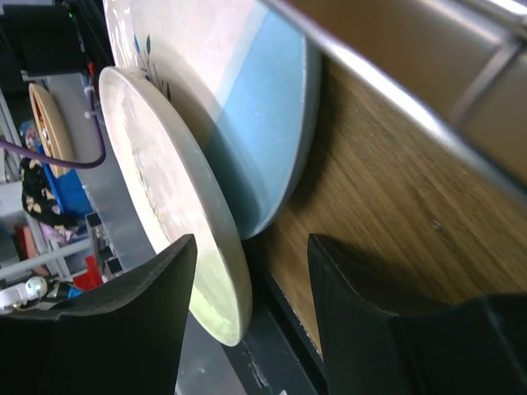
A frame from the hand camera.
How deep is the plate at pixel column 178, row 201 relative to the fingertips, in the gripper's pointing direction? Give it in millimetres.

Approximately 63 mm.

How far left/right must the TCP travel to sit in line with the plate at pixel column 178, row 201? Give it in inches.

Left by 2.1 in.

